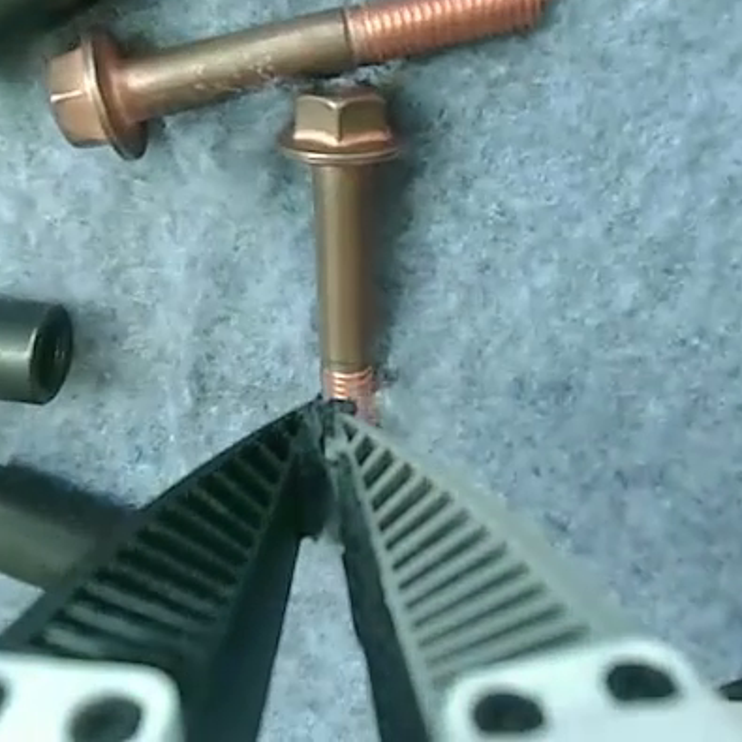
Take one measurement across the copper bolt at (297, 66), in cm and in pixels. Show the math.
Physical size ≈ 6.5 cm
Endpoints: (52, 105), (483, 38)
Size in the image = √((483 - 52)² + (105 - 38)²) = 436 px
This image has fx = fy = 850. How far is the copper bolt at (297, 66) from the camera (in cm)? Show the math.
Depth = focal length · physical size / size in the image = 850 · 6.5 / 436 = 12.7 cm
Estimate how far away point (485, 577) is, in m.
0.093
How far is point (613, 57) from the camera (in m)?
0.130
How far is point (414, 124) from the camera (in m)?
0.137
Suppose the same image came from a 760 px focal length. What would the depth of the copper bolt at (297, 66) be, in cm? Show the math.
Depth = focal length · physical size / size in the image = 760 · 6.5 / 436 = 11.3 cm
